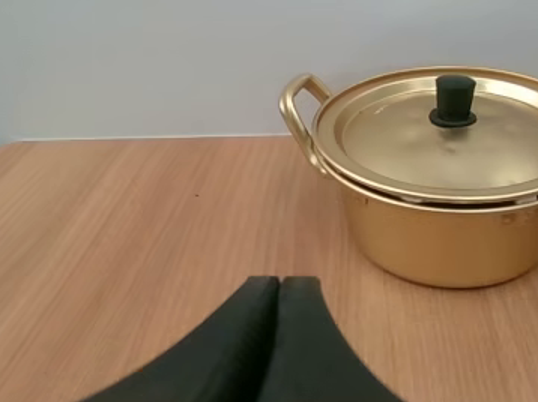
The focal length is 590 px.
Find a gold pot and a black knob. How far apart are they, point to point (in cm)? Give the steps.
Gold pot: at (460, 164), depth ~ 30.4 cm
Black knob: at (453, 89), depth ~ 32.5 cm
Difference across the image ~ 4.1 cm
Depth difference = 32.5 - 30.4 = 2.1 cm
Total distance = sqrt(difference across the image**2 + depth difference**2) = sqrt(4.1**2 + 2.1**2) = 4.6 cm
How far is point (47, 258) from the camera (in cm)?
36.9
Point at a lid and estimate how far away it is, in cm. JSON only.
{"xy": [420, 134], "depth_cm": 33.0}
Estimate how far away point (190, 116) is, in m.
0.506
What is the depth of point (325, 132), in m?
0.343
